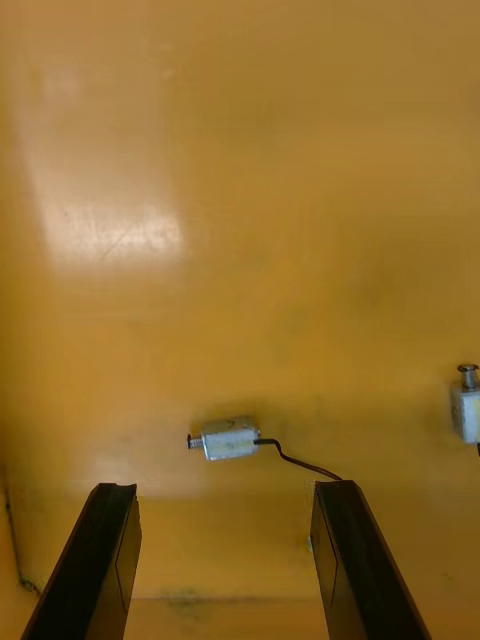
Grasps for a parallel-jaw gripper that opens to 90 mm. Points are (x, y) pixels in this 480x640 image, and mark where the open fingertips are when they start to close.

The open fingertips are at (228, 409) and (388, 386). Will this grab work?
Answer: No

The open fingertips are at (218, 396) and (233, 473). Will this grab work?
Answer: Yes

